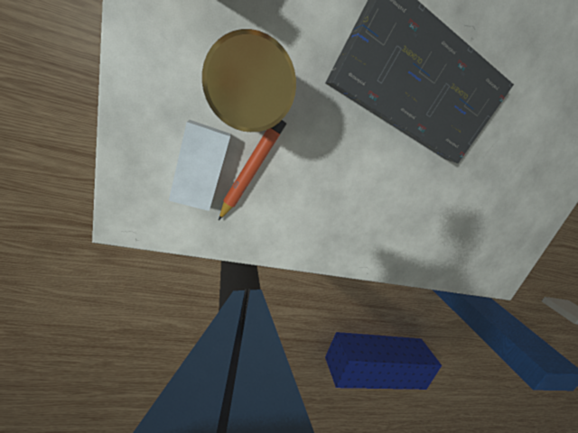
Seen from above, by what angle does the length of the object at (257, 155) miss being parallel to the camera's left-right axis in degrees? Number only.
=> 56
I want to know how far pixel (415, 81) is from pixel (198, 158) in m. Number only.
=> 0.262
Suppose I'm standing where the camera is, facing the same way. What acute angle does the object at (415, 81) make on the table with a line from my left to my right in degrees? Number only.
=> 28
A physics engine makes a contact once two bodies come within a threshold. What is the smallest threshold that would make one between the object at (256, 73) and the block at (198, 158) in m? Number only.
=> 0.019
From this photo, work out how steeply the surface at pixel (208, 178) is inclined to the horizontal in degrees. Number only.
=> 0
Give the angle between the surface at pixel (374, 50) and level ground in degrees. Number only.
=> 0
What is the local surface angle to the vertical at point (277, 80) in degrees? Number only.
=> 90
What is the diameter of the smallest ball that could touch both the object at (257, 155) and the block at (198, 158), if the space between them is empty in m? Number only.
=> 0.014
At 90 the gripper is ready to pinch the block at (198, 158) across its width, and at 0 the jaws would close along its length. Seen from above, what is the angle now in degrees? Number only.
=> 68
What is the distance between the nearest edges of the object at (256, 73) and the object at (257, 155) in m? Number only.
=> 0.009
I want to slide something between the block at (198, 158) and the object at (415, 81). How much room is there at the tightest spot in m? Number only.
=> 0.126
